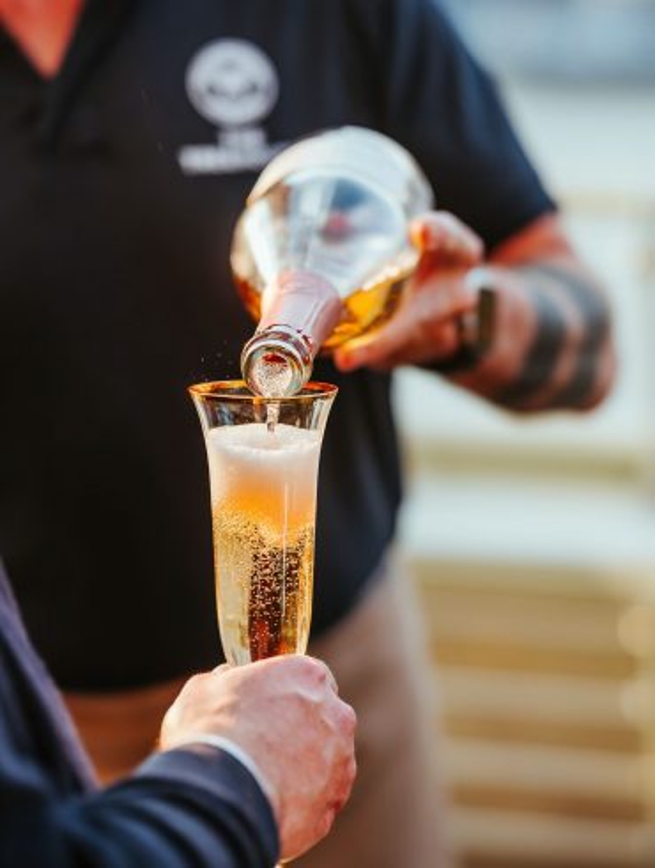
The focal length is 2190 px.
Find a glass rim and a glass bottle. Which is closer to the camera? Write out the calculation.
Glass rim: at (250, 397), depth ≈ 87.7 cm
Glass bottle: at (324, 250), depth ≈ 110.0 cm
Depths: 87.7 < 110.0
Closer to the camera: glass rim
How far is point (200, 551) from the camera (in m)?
1.24
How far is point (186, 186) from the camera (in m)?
1.25
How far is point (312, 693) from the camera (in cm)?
85.4
